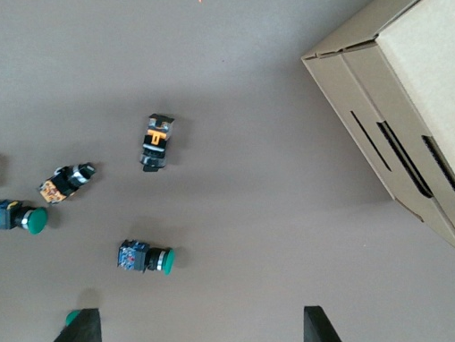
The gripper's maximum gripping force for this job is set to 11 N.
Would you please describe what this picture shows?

A gripper's dark fingertips are at the bottom edge of a view of a plain grey surface, with several small dark cylindrical objects with colourful markings on the left and a light brown box with dark slots at the upper right.

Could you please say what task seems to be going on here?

Picking up small scattered objects

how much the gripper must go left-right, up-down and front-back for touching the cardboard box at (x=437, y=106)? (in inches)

right 5.6, then up 4.1, then forward 2.3

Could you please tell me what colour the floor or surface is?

Grey

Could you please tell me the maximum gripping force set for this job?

11 N

